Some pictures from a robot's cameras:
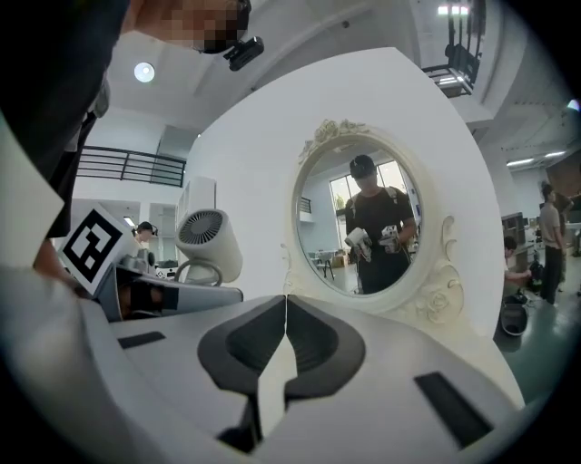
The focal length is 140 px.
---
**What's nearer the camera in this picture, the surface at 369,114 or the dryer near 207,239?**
dryer near 207,239

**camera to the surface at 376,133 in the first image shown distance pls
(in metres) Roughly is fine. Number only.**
0.35

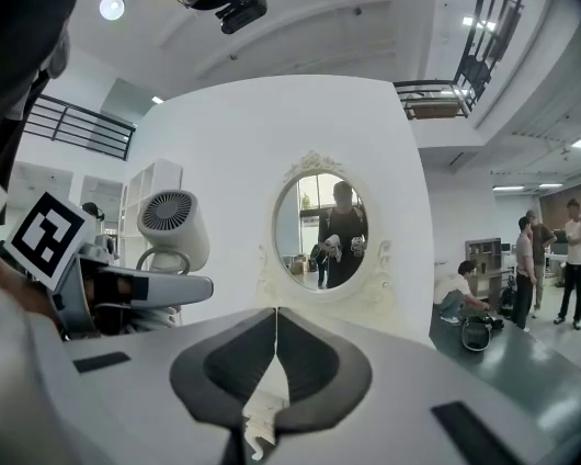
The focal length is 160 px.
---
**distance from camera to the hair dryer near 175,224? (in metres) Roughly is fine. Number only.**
0.14

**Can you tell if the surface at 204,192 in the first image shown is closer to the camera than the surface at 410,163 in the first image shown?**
No.

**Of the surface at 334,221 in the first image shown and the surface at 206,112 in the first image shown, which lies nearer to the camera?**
surface at 334,221 in the first image shown

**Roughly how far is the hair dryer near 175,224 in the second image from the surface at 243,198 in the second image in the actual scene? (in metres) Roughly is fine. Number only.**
0.83

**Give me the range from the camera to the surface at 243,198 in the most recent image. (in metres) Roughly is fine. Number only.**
0.93

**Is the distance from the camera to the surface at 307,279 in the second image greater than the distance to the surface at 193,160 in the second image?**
No.

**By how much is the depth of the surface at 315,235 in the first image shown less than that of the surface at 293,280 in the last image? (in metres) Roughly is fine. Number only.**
0.24

